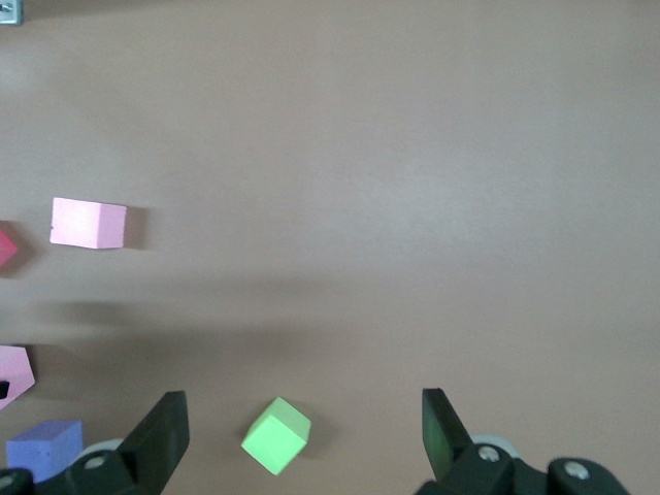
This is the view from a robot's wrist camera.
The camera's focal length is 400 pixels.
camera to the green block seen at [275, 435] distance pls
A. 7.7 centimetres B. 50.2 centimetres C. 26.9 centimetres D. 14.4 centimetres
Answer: B.
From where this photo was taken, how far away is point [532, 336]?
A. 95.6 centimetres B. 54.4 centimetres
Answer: B.
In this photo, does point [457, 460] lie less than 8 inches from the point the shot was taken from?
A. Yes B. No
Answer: A.
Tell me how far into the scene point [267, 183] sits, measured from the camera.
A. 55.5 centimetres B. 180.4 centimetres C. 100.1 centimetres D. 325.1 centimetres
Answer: A.
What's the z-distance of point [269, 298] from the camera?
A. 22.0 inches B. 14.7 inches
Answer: A.
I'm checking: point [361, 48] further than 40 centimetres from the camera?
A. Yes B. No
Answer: A.
